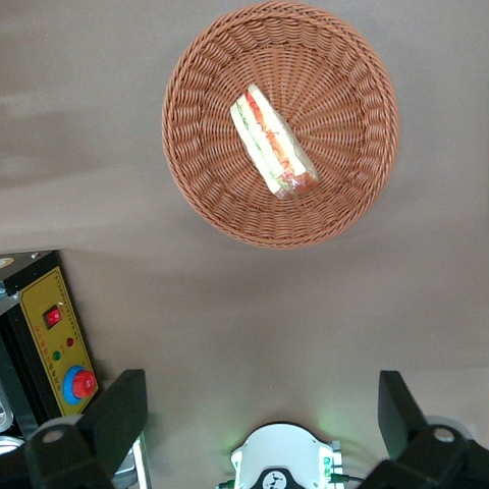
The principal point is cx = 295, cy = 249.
How far and in which direction is the sandwich from the gripper's fingertips? Give it as x, y, z in m using camera axes x right, y up, z backward. (-0.011, 0.175, -0.286)
